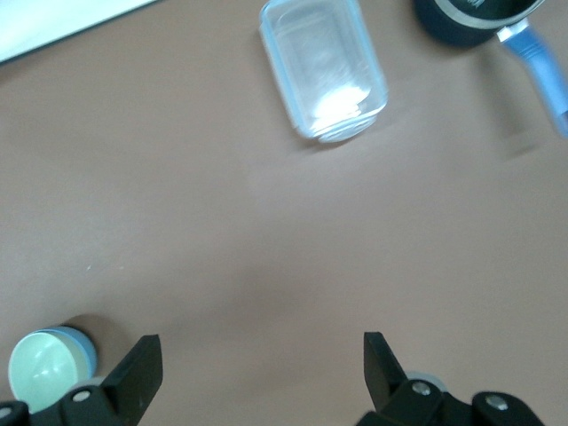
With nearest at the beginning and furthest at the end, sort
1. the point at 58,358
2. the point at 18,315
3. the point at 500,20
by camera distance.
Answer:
the point at 500,20, the point at 58,358, the point at 18,315

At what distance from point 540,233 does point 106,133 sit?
2.415 ft

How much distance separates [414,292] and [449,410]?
503 mm

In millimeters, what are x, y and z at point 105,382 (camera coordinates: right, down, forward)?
(-62, 57, 116)

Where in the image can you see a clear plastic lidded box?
(324,67)

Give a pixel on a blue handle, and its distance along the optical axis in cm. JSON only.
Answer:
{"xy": [540, 64], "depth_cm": 45.0}

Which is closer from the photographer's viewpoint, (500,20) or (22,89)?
(500,20)

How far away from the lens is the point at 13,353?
0.546 meters

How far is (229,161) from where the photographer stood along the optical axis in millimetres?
570

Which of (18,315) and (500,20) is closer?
(500,20)

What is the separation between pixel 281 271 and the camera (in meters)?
0.579

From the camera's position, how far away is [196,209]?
1.900 ft

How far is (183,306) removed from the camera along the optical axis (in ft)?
1.946

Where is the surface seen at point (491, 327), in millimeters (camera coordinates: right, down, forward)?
(341, 189, 566)

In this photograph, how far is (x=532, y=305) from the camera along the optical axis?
0.560 meters

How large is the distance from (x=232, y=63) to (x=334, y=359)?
1.713 ft

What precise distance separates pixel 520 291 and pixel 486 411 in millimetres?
578

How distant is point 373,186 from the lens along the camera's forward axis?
22.10 inches

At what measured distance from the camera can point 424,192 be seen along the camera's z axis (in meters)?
0.557
